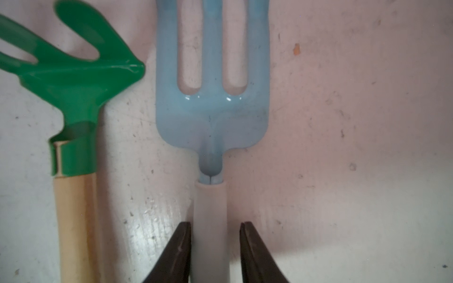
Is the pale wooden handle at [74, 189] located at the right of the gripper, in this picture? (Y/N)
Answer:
N.
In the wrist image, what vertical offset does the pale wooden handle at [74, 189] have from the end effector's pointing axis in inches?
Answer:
up by 1.3
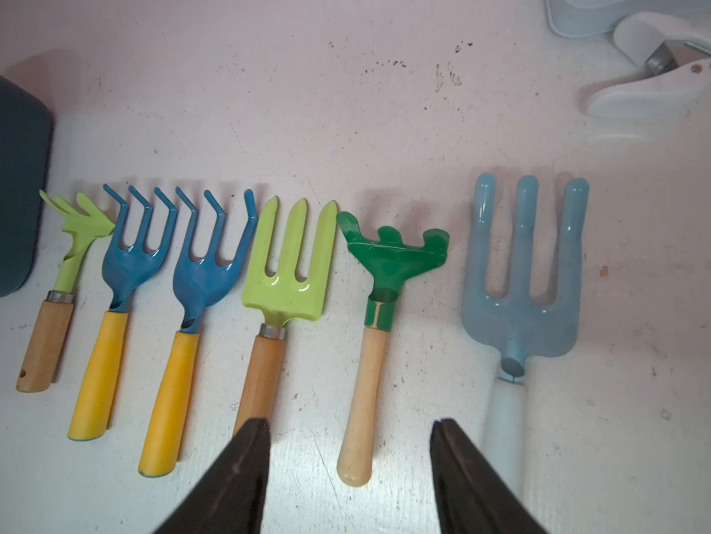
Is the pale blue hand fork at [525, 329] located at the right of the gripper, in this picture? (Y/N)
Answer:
Y.
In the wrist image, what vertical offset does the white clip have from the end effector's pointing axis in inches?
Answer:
up by 4.5
